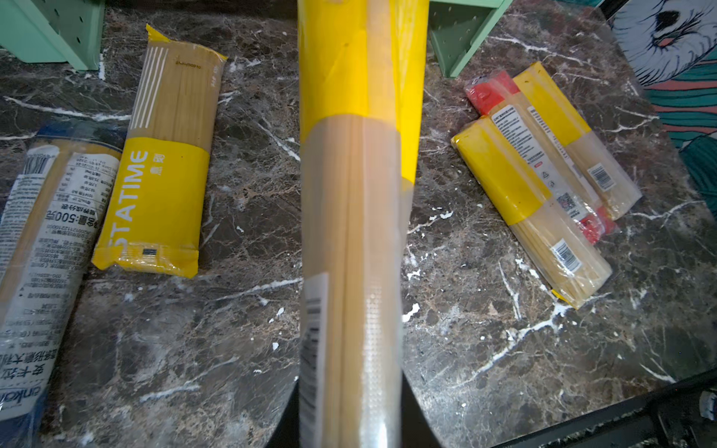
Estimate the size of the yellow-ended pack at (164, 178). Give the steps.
Real size ≈ 25.6 cm
Endpoints: (143, 271), (196, 45)
Size in the image = √((196 - 143)² + (271 - 45)²) = 232 px
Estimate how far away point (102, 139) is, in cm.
25.7
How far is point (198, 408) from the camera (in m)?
0.231
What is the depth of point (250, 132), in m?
0.321
